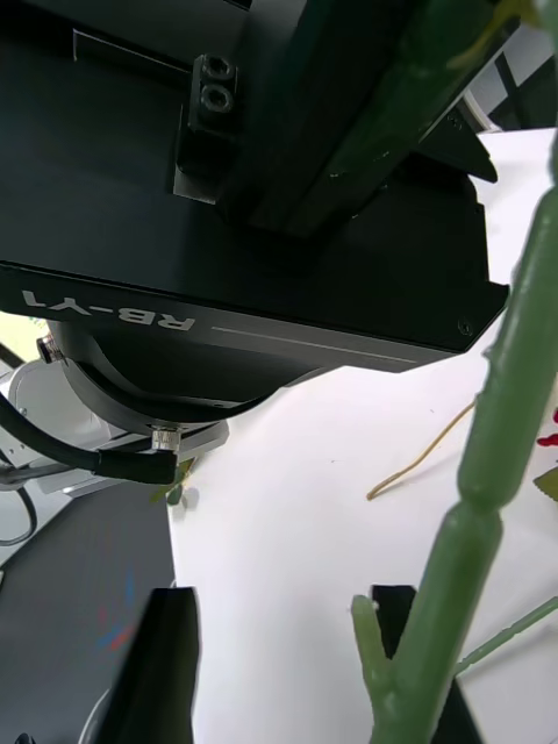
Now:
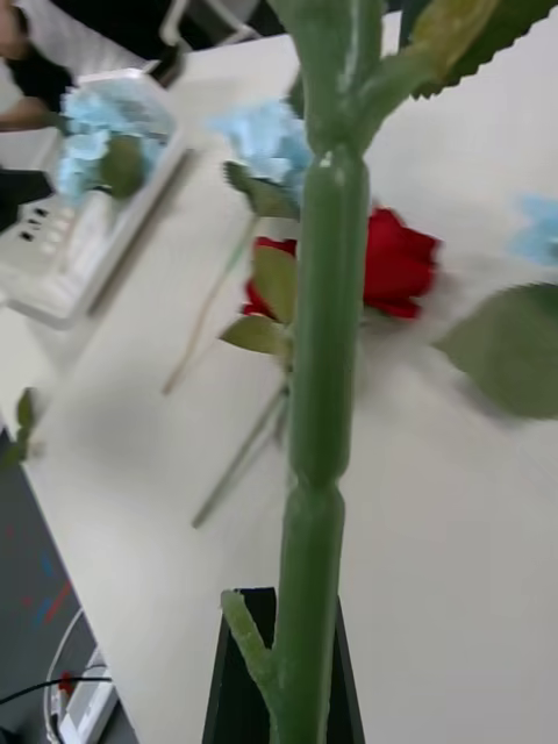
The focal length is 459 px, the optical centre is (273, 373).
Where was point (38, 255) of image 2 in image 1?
hidden
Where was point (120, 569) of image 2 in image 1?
[258, 711]
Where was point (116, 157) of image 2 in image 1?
hidden
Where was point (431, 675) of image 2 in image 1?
out of view
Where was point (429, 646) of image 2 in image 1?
out of view
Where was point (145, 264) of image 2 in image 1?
hidden
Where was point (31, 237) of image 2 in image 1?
hidden
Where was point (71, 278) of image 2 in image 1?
hidden
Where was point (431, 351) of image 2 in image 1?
out of view
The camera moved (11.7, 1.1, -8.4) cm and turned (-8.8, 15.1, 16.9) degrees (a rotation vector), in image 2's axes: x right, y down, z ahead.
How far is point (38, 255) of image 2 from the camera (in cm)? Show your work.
In image 1: hidden, so can't triangulate
Estimated depth ~ 83.3 cm
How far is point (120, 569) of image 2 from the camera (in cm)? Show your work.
In image 1: (258, 711)
Lens distortion: small
Corrected for the turn = (258, 711) rotated by (8.8, -15.1, -16.9) degrees = (226, 625)
Disparity in x = 226 - 120 = 106 px
Pixels from centre = 226 - 273 = -47 px
Depth = (focal length * move right - pixels from centre * move ahead) / disparity = (459 * 11.7 - (-47) * (-8.4)) / 106 = (5370.3 - 394.8) / 106 = 4975.5 / 106 = 46.9 cm
